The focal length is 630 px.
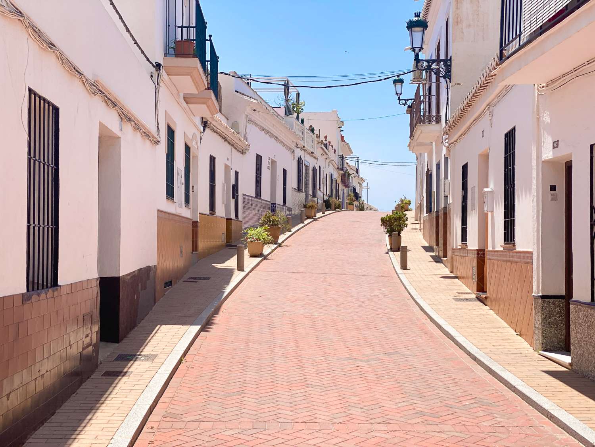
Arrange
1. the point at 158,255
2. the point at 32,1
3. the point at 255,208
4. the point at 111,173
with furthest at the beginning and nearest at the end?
the point at 255,208
the point at 158,255
the point at 111,173
the point at 32,1

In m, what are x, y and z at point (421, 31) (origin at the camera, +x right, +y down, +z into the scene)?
(2.67, -4.15, 13.54)

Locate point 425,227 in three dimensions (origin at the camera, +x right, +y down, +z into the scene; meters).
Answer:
(5.09, 0.16, 25.02)

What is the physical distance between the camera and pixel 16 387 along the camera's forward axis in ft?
16.3

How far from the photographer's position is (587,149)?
727 centimetres

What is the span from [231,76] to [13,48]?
19935 mm

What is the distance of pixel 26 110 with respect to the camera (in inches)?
205

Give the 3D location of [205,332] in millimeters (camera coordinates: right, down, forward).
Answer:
(-1500, 1768, 10188)

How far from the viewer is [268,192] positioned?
28750mm

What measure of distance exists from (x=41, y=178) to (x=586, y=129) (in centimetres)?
594

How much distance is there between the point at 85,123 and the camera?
707 cm

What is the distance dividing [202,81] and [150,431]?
360 inches

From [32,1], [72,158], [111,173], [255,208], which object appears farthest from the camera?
[255,208]

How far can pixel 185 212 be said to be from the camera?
15.4 m

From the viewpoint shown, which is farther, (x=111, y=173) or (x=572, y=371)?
(x=111, y=173)

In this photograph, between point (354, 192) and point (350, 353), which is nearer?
point (350, 353)

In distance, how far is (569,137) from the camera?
7.68 meters

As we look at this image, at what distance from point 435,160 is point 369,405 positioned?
15924mm

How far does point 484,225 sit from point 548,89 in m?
5.44

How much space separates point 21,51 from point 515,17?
6624 mm

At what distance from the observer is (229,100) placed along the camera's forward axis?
2466cm

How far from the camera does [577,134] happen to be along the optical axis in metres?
7.48

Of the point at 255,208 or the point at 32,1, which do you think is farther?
the point at 255,208
